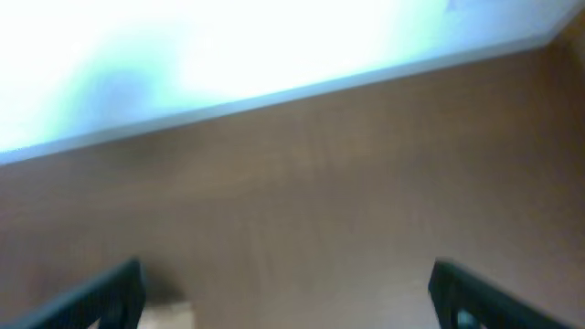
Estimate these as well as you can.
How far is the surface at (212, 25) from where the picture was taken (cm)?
37.5 cm

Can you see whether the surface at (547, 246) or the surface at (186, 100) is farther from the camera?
the surface at (186, 100)

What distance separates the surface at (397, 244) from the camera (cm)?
41.2 cm

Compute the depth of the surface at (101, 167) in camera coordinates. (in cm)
51.3 cm

